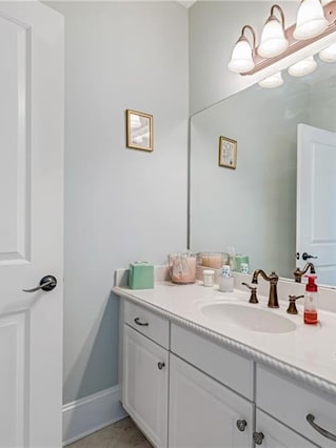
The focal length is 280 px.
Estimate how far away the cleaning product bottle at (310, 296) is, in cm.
105.5
